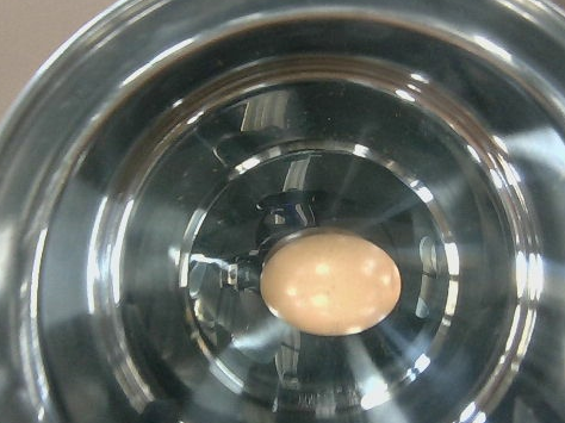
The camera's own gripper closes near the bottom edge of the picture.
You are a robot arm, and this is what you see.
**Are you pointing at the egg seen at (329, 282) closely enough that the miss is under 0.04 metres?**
Yes.

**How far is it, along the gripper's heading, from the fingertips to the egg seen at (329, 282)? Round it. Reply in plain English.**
The egg seen at (329, 282) lies ahead of the gripper tips, along the gripper axis, by 3 inches.

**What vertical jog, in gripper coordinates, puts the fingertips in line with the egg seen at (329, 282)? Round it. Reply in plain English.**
The up/down offset of the egg seen at (329, 282) from the tool axis, in the gripper's frame, is 1 inch up.

